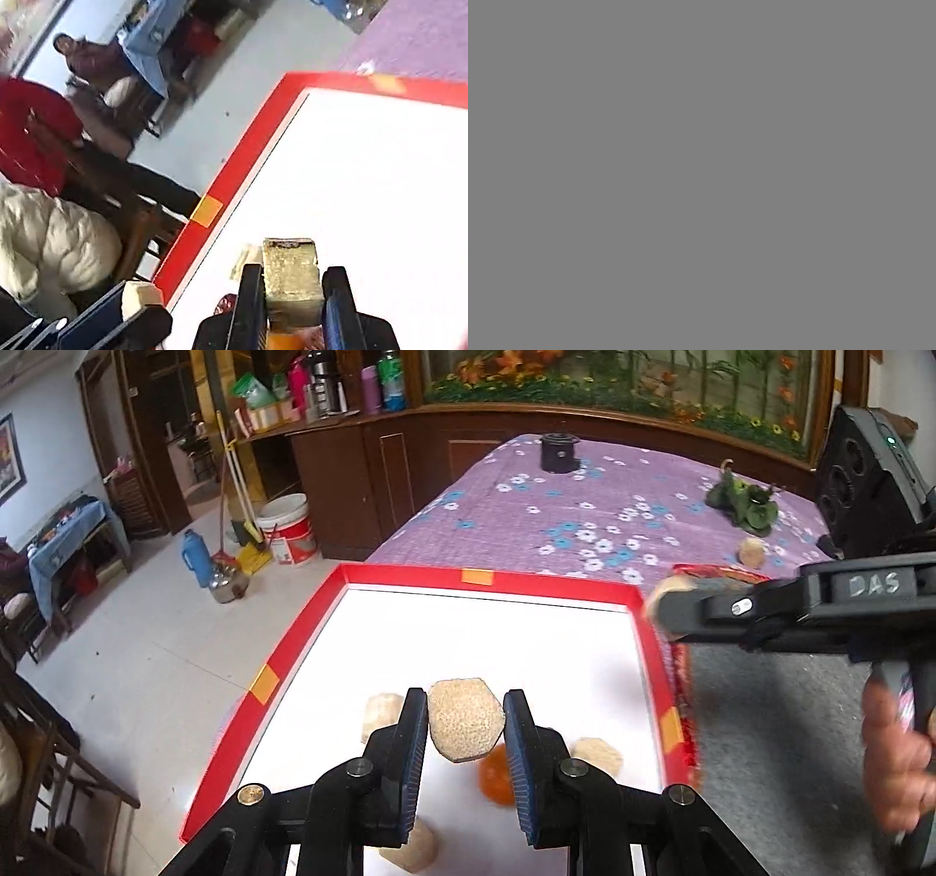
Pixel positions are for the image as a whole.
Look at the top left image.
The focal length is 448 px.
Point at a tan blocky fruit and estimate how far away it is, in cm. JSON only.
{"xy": [291, 281], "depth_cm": 11.0}
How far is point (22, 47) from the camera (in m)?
4.212
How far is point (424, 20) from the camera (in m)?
0.334
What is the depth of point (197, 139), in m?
3.039
